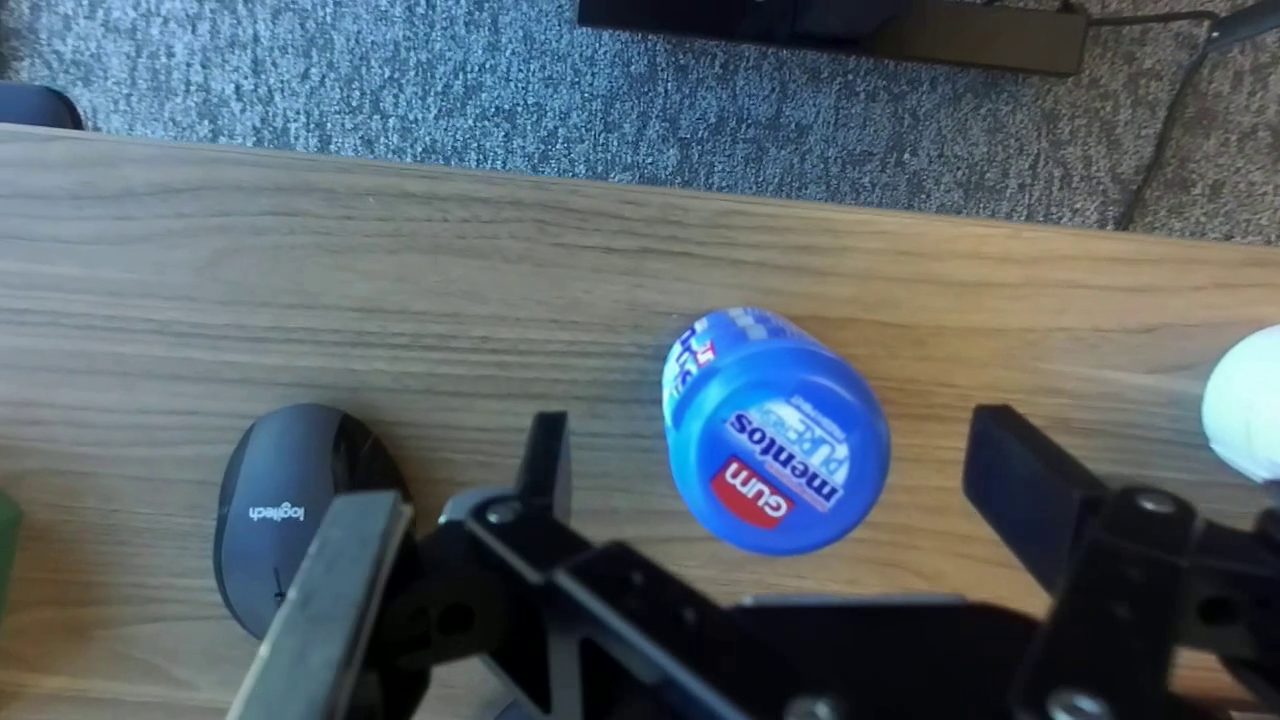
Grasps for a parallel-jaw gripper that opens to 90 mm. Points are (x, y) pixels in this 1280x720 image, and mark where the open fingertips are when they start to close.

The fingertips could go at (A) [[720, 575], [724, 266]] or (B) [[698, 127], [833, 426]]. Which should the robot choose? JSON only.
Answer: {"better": "A", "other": "finger_hits_object"}

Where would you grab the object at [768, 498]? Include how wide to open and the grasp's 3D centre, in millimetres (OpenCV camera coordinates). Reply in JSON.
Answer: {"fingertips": [[645, 485], [891, 364]], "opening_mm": 77, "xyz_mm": [36, 19, 205]}

